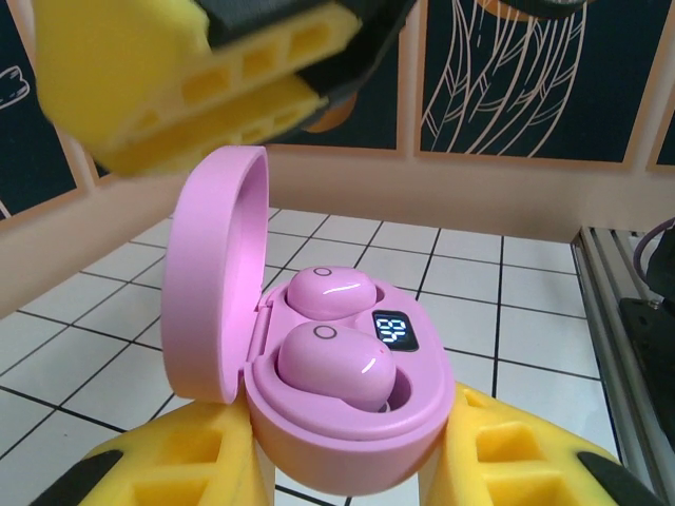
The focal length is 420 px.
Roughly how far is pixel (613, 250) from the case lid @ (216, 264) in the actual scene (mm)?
Approximately 710 millimeters.
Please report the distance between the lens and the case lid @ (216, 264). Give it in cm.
I'd say 6.0 centimeters.
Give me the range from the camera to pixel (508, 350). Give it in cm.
44.9 centimeters or so.
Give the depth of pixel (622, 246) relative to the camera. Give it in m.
Estimated at 0.629 meters.
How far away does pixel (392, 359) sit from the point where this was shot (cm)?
7.3 centimeters from the camera.
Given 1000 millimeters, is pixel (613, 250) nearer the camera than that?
yes
